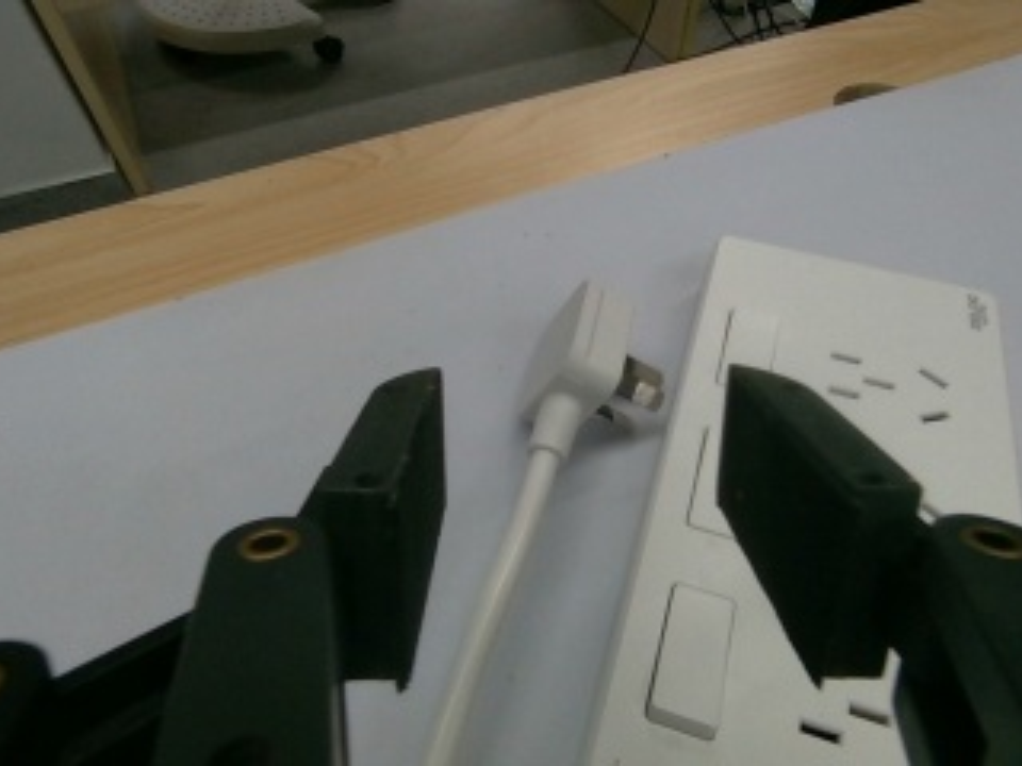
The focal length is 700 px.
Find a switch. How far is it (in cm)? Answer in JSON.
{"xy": [688, 678], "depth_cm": 14.0}
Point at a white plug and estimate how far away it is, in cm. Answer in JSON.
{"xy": [582, 371], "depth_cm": 18.0}
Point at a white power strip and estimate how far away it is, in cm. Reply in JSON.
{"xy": [886, 339], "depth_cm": 19.7}
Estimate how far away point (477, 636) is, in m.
0.15
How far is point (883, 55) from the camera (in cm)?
38.0
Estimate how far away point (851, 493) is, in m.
0.07
